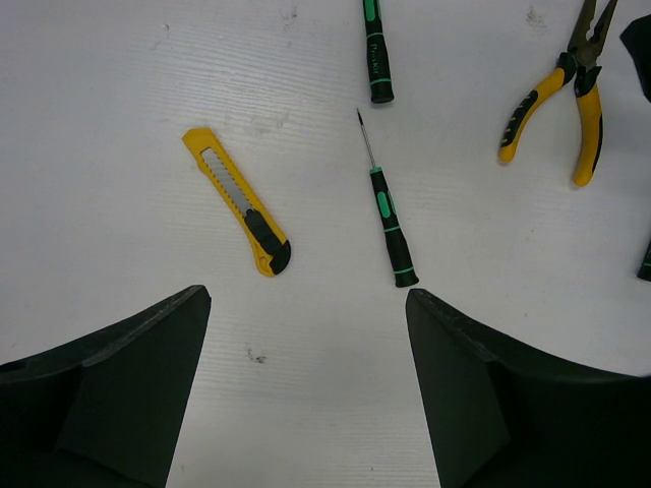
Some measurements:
If a robot asked for the item further left, in the camera's view, chose wrongly, which did it take, the black screwdriver seen at (388, 219) or the yellow utility knife seen at (237, 201)?
=> the black screwdriver
Suppose the yellow utility knife seen at (237, 201) and the black screwdriver seen at (388, 219) trade spots. Would the yellow utility knife seen at (237, 201) then be the one farther left in the image?
=> no
Which way should a virtual pan shift the view, right or left, so that the yellow-handled pliers seen at (590, 120) drifts toward the edge?
=> left
If you convert top-origin pixel y to y-up coordinates using y' = height - y, which has the larger y', the yellow-handled pliers seen at (590, 120) or the yellow utility knife seen at (237, 201)?
=> the yellow-handled pliers
